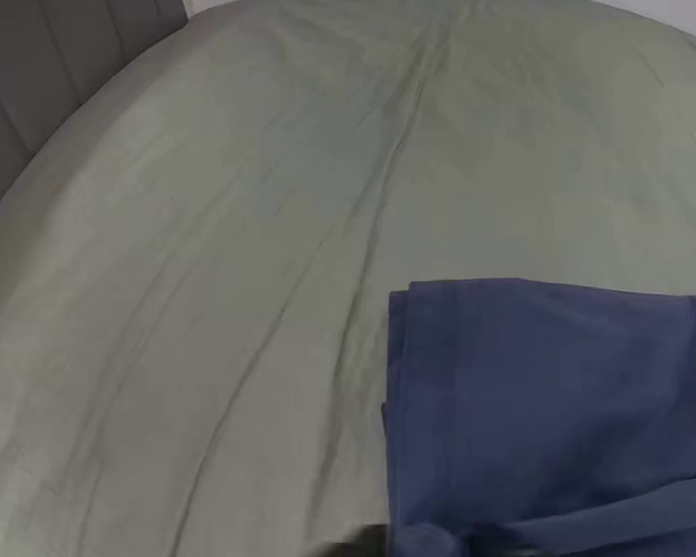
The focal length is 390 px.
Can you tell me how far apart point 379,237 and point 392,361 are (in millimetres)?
74

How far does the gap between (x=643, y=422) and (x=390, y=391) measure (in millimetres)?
119

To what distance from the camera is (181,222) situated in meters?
0.249

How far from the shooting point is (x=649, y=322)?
0.153 m

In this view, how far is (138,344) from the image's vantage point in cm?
19.2

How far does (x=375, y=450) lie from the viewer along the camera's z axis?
0.140 meters

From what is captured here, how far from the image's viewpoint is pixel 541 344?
157 millimetres

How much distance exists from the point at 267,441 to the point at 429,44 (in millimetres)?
444

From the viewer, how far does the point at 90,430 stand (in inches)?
6.53

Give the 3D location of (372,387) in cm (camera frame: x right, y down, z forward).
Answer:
(1.0, 4.5, 15.7)

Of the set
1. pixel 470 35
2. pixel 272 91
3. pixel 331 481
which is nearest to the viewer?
pixel 331 481

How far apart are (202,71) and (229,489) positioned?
1.638 feet

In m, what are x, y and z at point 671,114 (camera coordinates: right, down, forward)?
(0.322, -0.203, 0.298)

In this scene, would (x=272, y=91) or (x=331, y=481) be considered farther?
(x=272, y=91)

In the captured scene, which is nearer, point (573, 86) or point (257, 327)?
point (257, 327)

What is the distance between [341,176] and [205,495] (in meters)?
0.196

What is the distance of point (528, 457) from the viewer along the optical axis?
0.435 ft

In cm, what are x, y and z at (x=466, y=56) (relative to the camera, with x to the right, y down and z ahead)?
(11.3, -24.8, 37.4)

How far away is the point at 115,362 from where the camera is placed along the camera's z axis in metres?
0.188

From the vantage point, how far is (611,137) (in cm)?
26.2

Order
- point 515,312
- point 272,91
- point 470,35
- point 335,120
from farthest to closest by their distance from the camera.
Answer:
point 470,35 → point 272,91 → point 335,120 → point 515,312

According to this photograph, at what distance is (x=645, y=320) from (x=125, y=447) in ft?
0.867

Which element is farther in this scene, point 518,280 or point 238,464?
point 518,280
